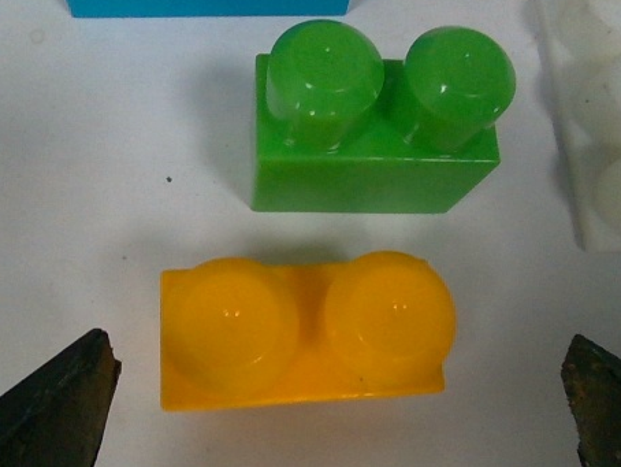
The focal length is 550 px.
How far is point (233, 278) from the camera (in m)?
0.101
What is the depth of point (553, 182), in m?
0.180
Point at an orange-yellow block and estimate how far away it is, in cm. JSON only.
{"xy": [257, 334], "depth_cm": 9.8}
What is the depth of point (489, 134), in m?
0.139
